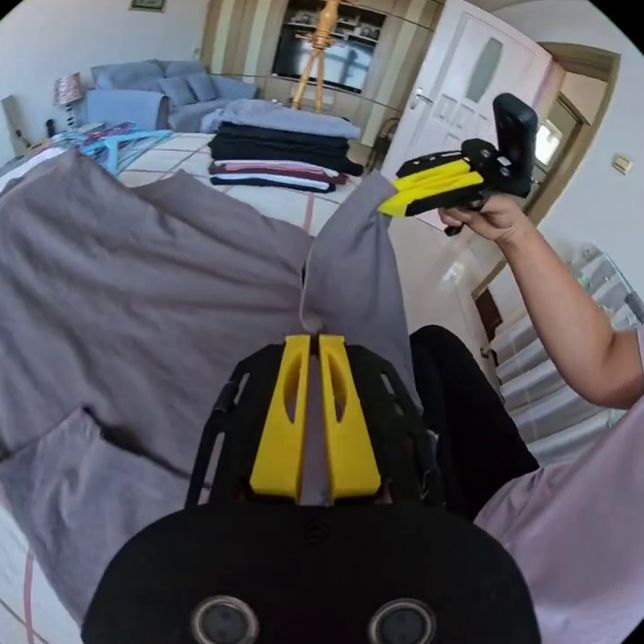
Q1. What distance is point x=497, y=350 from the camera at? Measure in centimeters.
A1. 118.4 centimeters

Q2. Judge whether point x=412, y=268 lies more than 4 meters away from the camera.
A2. no

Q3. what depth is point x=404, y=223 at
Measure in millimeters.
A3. 2129 millimeters

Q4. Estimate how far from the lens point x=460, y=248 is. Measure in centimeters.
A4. 219.9 centimeters

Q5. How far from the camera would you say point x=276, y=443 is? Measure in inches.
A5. 2.7 inches

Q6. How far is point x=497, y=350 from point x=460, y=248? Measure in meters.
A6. 1.399 meters

